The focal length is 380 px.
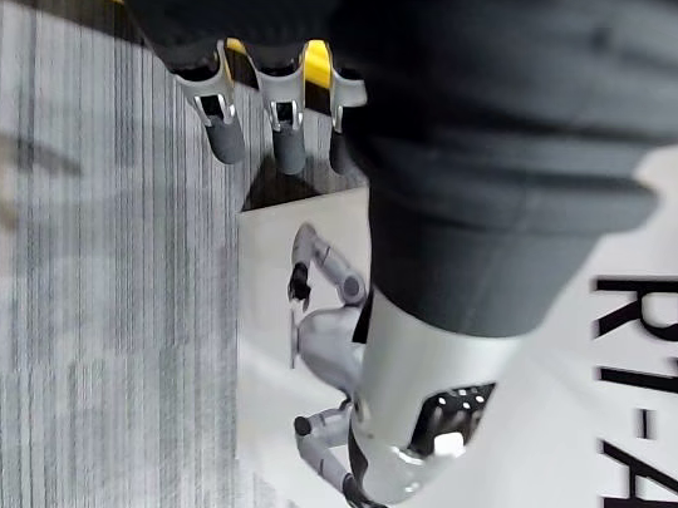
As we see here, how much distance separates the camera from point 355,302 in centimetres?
45.1

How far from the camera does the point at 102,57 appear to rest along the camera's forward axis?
544 mm

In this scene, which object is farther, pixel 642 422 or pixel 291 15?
pixel 642 422

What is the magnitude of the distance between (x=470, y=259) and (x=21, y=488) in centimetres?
63.6

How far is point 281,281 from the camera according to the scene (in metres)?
0.58

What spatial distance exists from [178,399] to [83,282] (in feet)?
0.74

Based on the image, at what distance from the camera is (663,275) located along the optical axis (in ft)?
0.86

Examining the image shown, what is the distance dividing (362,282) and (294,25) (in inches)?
15.42

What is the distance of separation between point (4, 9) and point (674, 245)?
741 mm

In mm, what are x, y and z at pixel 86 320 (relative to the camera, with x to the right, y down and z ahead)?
(-343, 90, 512)

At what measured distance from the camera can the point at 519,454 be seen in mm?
316

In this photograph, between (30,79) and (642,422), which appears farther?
(30,79)

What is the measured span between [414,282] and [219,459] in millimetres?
691

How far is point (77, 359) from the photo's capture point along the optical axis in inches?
19.81

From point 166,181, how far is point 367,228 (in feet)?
1.14

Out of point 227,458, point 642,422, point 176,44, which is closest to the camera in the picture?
point 176,44

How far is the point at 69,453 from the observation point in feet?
1.62

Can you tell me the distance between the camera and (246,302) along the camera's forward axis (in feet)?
2.13

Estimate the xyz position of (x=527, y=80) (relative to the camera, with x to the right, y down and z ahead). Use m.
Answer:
(0.023, -0.021, 0.046)

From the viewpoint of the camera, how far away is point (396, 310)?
0.07 m

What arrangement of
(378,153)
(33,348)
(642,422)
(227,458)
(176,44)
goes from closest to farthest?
(378,153) → (176,44) → (642,422) → (33,348) → (227,458)

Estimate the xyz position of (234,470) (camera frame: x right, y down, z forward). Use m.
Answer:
(-0.180, 0.375, 0.651)
